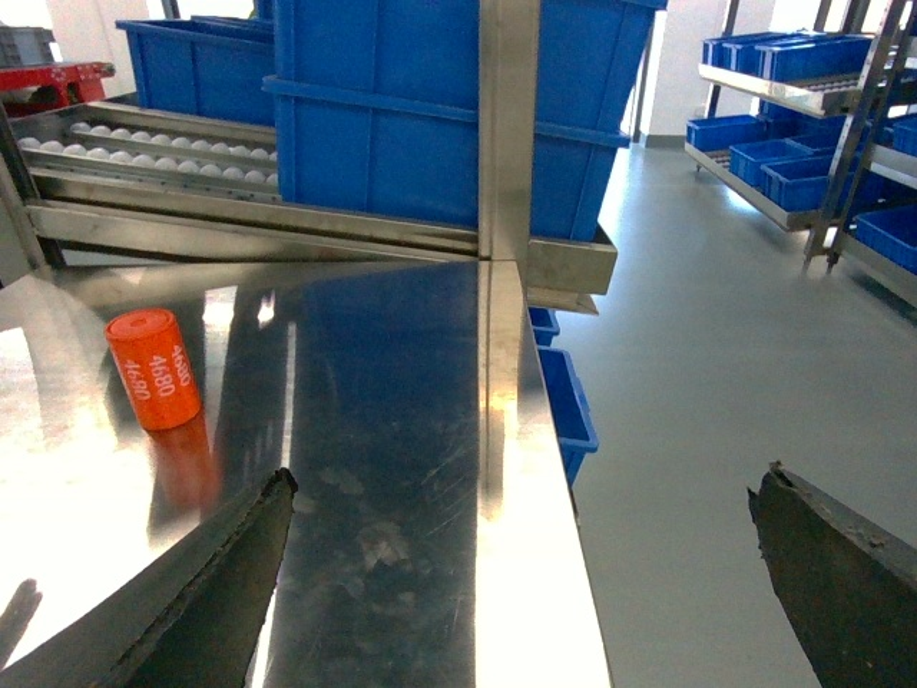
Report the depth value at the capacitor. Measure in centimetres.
Approximately 41.9 cm.
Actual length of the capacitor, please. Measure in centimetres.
Approximately 9.3 cm.
